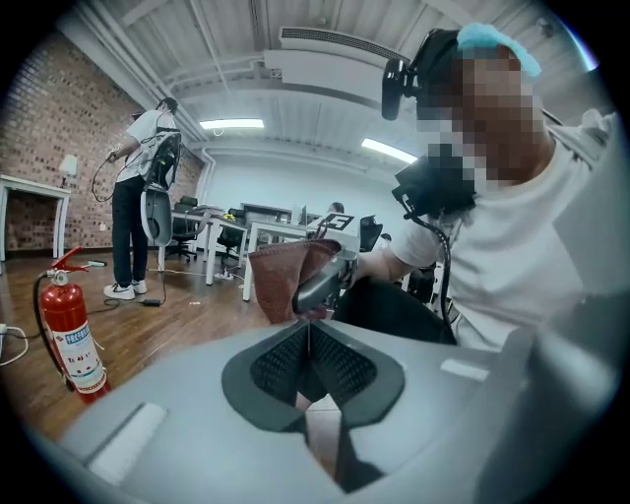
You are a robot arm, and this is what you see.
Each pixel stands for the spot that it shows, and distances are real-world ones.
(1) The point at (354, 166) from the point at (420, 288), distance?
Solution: Approximately 260.7 centimeters.
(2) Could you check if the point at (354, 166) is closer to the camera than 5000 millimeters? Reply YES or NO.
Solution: YES.
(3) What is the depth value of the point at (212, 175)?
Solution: Approximately 271.9 centimeters.
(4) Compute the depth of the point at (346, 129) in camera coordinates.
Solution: Approximately 214.9 centimeters.
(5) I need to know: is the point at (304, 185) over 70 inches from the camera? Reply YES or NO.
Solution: YES.
